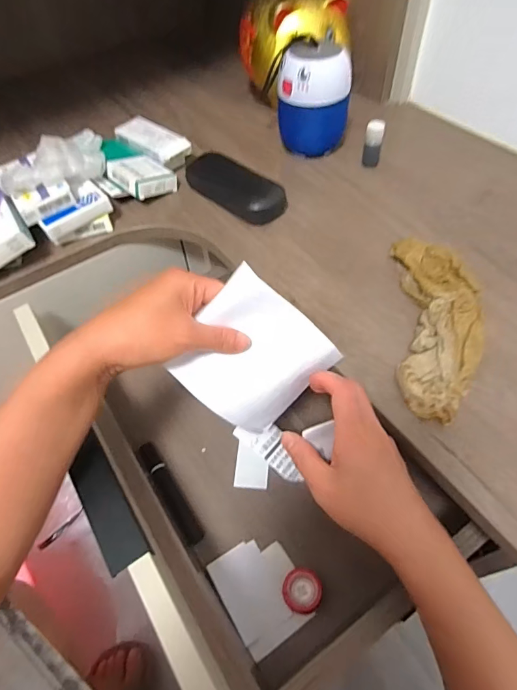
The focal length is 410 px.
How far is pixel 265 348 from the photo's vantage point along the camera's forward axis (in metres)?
0.335

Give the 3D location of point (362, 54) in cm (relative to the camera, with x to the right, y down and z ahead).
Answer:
(15.6, -43.9, 64.3)

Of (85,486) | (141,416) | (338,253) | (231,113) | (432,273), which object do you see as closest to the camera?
(85,486)

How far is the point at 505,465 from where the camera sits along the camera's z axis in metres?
0.311

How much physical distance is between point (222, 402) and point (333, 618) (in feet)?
0.796

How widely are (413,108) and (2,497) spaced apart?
0.724 metres

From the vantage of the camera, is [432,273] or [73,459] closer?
[73,459]

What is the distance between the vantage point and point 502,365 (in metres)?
0.358

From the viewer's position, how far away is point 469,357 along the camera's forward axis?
355 mm

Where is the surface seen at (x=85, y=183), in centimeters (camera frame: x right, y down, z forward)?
(-21.3, -19.8, 50.8)

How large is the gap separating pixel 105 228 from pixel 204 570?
0.406 m

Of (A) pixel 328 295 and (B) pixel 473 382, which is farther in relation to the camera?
(A) pixel 328 295

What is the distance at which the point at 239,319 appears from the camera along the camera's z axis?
0.323m

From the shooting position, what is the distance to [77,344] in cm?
27.6

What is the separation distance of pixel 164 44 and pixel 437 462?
0.953 m

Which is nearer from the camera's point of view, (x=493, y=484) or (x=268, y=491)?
(x=493, y=484)

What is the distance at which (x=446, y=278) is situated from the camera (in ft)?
1.309

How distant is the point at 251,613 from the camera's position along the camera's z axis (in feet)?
1.302

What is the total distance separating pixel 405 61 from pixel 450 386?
1.696 ft

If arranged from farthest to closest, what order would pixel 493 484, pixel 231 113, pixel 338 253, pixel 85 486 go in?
pixel 231 113
pixel 338 253
pixel 85 486
pixel 493 484

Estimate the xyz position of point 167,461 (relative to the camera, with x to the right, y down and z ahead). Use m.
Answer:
(-0.110, 0.140, 0.487)

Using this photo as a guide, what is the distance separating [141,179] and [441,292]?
0.372m

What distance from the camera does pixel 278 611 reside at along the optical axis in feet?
1.305
